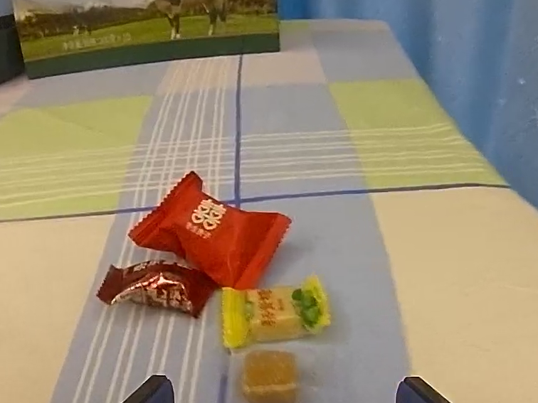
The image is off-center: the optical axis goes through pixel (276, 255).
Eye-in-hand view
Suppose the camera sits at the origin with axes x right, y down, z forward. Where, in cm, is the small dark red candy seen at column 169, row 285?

(-5.1, 1.2, 23.6)

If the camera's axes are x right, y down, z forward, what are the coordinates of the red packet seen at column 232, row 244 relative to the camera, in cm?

(-2.4, -0.7, 25.0)

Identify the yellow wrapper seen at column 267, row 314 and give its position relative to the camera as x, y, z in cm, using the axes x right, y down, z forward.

(-0.6, 2.3, 22.3)

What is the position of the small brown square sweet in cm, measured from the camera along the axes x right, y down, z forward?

(-0.6, 4.3, 20.2)

